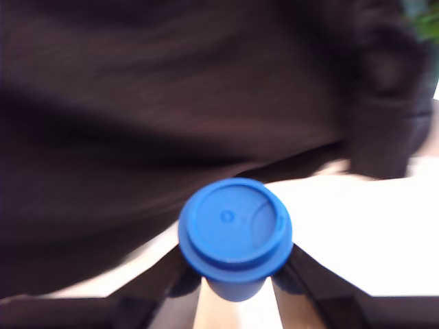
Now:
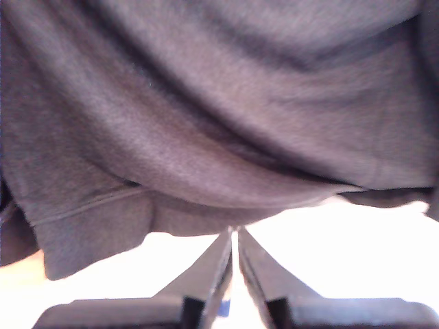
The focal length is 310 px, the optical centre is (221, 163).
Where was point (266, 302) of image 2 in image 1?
on the gripper
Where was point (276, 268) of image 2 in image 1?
on the gripper
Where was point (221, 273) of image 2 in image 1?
on the gripper
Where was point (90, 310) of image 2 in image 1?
on the gripper
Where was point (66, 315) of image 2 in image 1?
on the gripper
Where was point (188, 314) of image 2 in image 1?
on the gripper
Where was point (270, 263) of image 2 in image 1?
on the gripper
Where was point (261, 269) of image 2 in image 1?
on the gripper
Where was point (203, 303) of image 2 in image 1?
on the gripper
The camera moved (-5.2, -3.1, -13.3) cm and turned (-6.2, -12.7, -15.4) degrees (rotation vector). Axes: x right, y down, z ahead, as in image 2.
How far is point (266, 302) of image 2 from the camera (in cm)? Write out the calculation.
In image 1: it moves with the camera, so can't triangulate
Estimated depth ≈ 7.5 cm
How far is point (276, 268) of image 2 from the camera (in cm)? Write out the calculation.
In image 1: it moves with the camera, so can't triangulate
Estimated depth ≈ 9.3 cm
